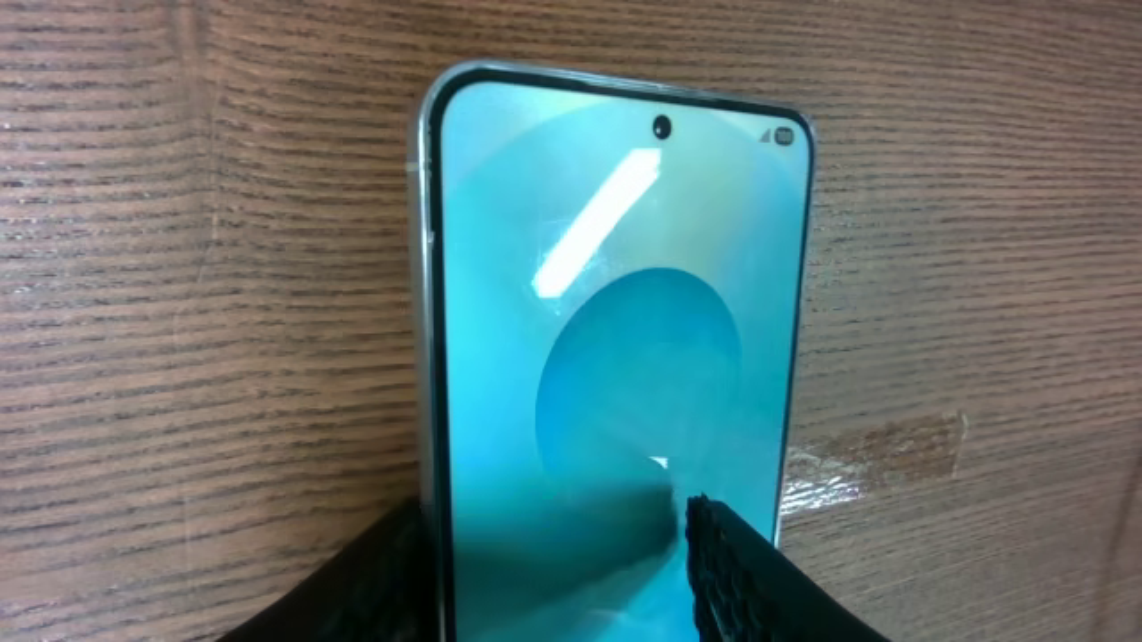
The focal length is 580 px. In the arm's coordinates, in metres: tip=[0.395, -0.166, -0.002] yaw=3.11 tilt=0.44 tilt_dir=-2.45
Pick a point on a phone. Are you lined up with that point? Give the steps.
Phone: at (612, 189)
Where the gripper would land: (566, 527)
Error right in the image ≈ 0.005 m
Error up in the image ≈ 0.054 m
Image right, in the arm's axes = (cos(yaw), sin(yaw)) = (cos(3.11), sin(3.11)) = (-1.000, 0.032)
Image up, in the arm's axes = (-sin(yaw), cos(yaw)) = (-0.032, -1.000)
Move = error right * image right + error up * image up = 0.005 * (-1.000, 0.032) + 0.054 * (-0.032, -1.000) = (-0.007, -0.054) m
Goal = tip + move = (0.395, -0.166) + (-0.007, -0.054) = (0.388, -0.220) m
Distance to move = sqrt((-0.007)^2 + (-0.054)^2) = 0.054 m
Lined up (within 0.02 m)? 0.054 >= 0.02, so no
